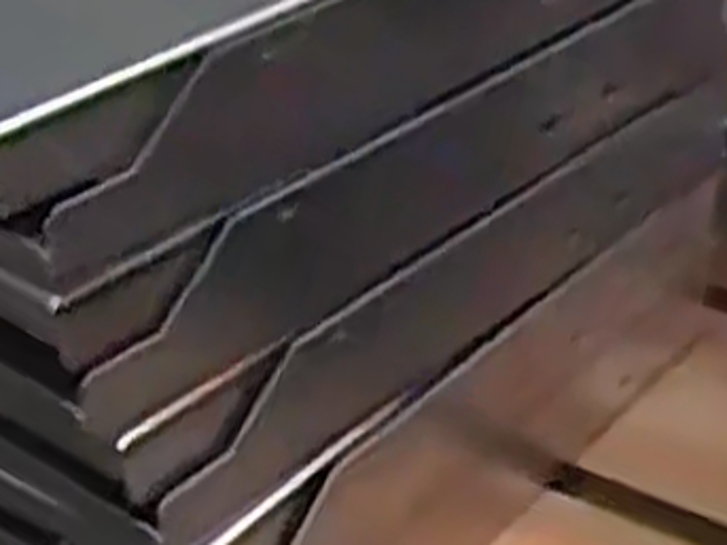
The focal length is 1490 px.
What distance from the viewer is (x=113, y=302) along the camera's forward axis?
386 mm

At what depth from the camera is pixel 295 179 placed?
423 mm

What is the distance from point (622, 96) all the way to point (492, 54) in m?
0.079

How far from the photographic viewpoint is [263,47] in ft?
1.312

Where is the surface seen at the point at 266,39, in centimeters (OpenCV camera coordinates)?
(-2.6, -6.3, 39.9)

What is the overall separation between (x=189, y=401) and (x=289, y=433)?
0.040m

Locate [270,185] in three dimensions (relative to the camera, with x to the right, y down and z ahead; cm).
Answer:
(-2.6, -2.4, 41.6)

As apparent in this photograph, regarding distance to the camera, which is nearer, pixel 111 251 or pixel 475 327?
pixel 111 251

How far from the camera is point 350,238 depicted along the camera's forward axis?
1.453ft

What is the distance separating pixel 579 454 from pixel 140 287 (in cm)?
25.9

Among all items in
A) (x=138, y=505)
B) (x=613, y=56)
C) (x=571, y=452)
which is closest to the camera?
(x=138, y=505)

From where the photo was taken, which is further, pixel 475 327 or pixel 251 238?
pixel 475 327

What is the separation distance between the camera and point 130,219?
14.97 inches

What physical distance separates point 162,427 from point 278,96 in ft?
0.318

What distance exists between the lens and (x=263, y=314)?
42.5 cm

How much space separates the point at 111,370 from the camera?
0.392 m

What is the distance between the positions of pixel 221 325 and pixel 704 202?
27.6 cm

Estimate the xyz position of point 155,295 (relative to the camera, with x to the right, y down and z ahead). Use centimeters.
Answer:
(-5.5, 0.6, 39.5)

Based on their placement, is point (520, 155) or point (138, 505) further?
point (520, 155)

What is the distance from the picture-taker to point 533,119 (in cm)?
49.1

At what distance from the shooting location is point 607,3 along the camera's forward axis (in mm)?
511

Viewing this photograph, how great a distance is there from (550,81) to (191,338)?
159 mm

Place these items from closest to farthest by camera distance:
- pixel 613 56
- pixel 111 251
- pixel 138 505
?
pixel 111 251
pixel 138 505
pixel 613 56
